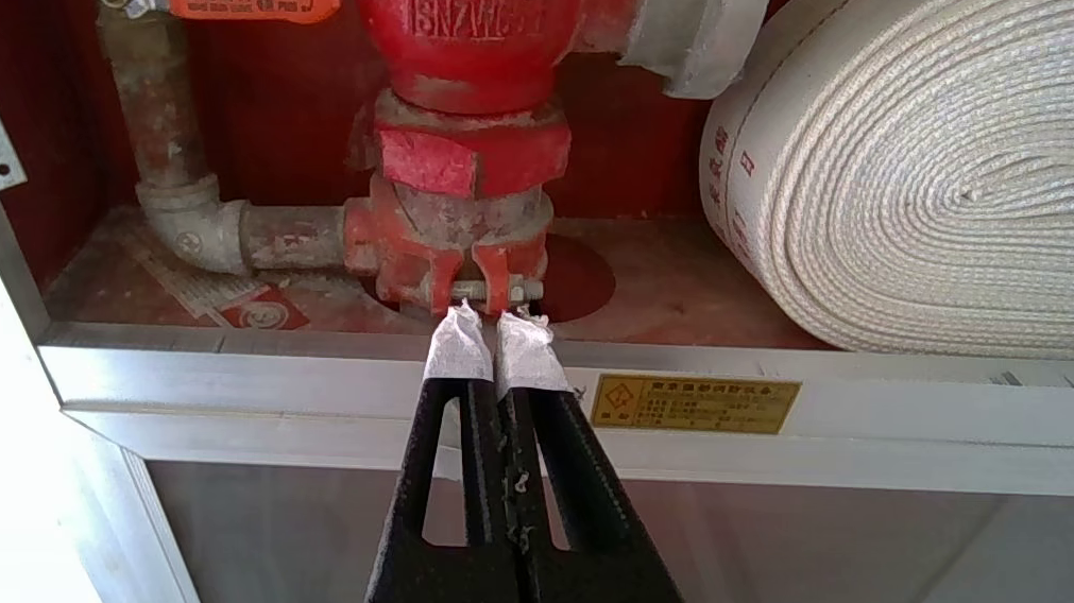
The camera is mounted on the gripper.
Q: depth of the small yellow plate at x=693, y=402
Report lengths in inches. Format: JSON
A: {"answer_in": 12.7}
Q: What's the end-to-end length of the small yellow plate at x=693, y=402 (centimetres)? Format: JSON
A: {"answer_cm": 9.1}
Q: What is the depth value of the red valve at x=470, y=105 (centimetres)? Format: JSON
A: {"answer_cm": 28.9}
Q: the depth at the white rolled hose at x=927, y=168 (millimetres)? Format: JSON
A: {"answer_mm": 288}
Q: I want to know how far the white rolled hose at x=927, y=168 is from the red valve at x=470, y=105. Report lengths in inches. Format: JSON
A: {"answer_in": 7.6}
